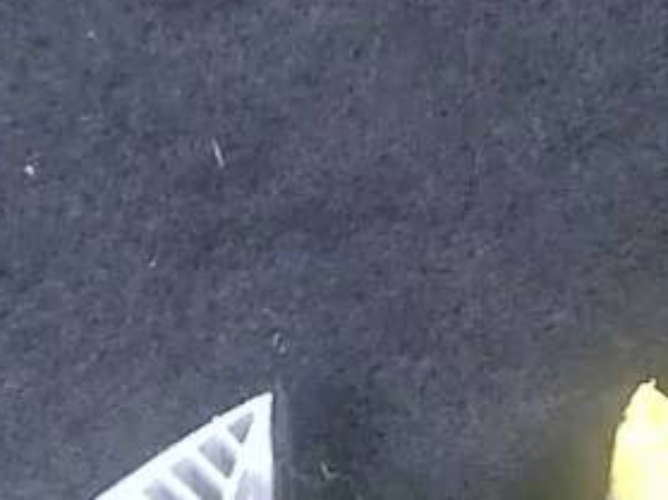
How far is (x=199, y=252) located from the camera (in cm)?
13.3

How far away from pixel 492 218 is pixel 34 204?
5.5 cm

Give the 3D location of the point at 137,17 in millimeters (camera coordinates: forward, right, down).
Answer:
(130, -23, -27)

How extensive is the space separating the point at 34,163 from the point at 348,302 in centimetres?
4.1

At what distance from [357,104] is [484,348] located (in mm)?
35

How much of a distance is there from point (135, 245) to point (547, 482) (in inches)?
2.37

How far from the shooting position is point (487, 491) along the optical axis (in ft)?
0.45

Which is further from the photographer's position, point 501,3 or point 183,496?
point 501,3

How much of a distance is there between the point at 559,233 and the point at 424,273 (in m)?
0.02

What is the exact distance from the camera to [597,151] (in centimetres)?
13.6

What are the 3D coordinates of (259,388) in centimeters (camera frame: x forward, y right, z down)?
(13.5, -0.9, 1.7)

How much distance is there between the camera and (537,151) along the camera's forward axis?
0.14 meters

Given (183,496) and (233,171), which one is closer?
(183,496)

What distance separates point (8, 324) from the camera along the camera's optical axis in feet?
0.43

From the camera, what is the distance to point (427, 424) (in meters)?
0.14

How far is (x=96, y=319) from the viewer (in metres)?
0.13

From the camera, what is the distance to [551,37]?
0.441 ft

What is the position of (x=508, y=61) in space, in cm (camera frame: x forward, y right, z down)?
(13.4, 2.2, -2.3)

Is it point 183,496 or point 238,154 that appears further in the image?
point 238,154

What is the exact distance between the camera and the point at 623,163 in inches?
5.38
